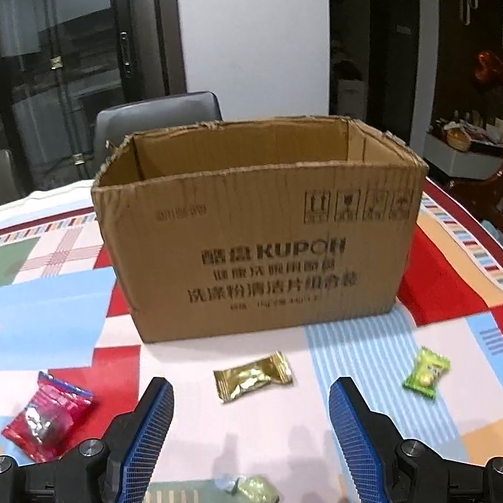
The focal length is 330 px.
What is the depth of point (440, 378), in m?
0.243
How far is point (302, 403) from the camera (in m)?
0.241
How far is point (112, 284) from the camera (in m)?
0.358
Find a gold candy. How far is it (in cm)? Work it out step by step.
Pixel: (253, 375)
Edge pixels: (216, 387), (289, 366)
Size in pixels = √((289 − 216)² + (387 − 366)²) = 76 px
True size ≈ 6.0 cm
Distance from the camera = focal length × true size / size in pixels = 330 × 6.0 / 76 = 26.1 cm
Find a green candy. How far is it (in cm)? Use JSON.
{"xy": [426, 372], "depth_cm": 23.4}
